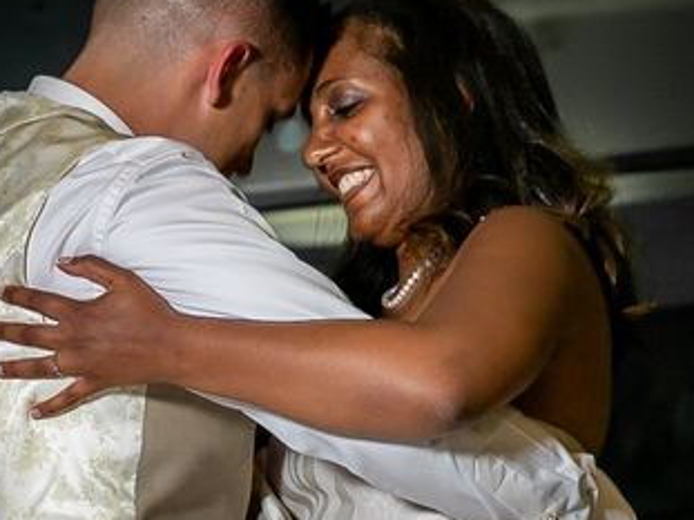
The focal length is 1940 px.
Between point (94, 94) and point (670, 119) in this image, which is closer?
point (94, 94)

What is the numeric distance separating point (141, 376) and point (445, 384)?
276mm

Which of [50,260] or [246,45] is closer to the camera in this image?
[50,260]

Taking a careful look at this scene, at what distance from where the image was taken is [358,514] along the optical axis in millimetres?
2093

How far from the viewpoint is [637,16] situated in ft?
14.9

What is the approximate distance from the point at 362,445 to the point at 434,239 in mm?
534

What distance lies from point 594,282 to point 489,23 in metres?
0.41

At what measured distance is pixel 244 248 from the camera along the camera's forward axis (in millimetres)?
1798

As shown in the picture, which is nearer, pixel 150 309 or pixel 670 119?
pixel 150 309

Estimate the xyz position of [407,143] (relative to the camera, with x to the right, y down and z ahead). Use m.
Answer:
(0.07, -0.14, 2.36)

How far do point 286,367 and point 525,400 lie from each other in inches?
19.3

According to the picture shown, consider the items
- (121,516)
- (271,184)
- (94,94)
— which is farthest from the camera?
(271,184)

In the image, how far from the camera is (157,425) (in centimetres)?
182

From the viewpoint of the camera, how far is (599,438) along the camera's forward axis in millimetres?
2245

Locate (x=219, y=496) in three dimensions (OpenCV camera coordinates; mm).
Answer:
(-125, 233, 1909)

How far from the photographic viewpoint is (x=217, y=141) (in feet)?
7.26

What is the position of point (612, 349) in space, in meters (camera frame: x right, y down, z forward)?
(0.32, 0.11, 2.31)

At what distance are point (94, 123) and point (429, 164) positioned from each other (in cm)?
50

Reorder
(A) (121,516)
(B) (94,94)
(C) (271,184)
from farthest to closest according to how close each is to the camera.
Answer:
1. (C) (271,184)
2. (B) (94,94)
3. (A) (121,516)

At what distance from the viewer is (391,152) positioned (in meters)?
2.36

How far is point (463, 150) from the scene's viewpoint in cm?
233

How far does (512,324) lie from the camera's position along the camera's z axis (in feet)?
6.17

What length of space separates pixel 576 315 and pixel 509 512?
0.87 feet
